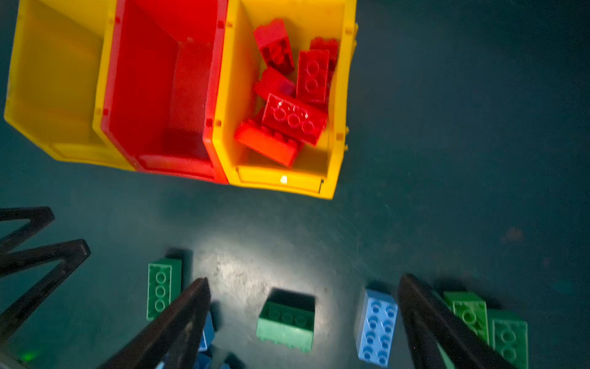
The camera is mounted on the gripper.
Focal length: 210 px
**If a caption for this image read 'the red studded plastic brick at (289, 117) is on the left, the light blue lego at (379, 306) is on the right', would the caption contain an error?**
no

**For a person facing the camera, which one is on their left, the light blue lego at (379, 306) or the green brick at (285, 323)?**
the light blue lego

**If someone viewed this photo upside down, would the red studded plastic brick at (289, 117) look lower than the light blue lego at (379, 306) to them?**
yes

